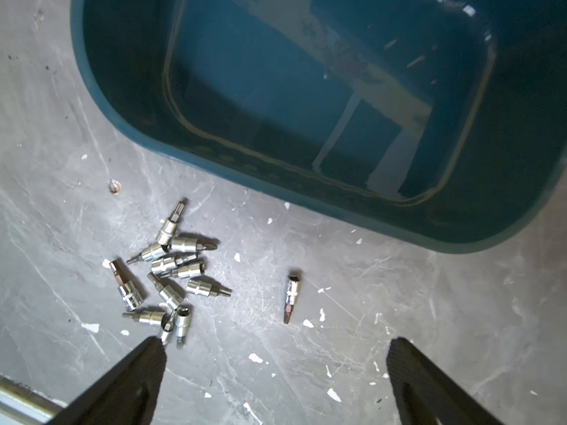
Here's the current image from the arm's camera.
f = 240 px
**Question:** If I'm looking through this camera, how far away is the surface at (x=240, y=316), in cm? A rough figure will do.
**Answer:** Looks like 20 centimeters.

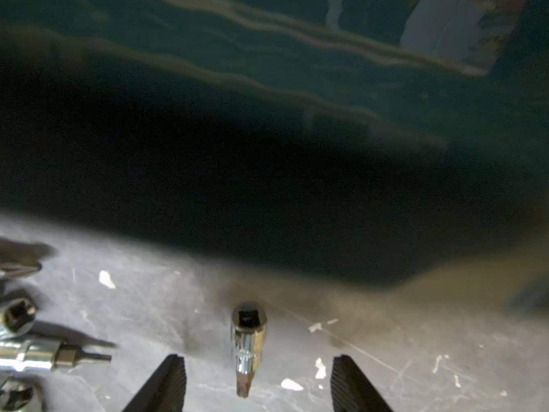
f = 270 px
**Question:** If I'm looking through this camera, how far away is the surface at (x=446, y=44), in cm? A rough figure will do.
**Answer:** Looks like 7 centimeters.

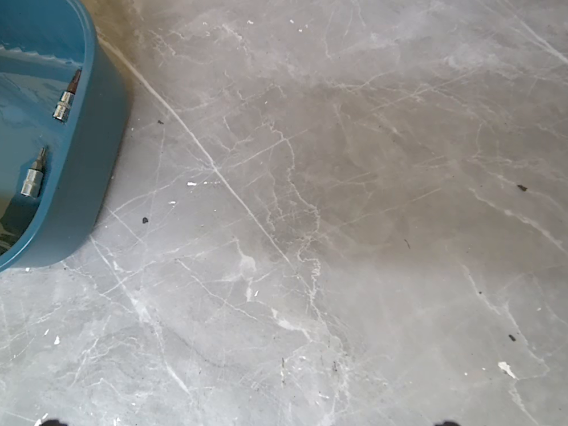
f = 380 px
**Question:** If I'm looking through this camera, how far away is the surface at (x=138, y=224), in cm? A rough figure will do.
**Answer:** Looks like 25 centimeters.

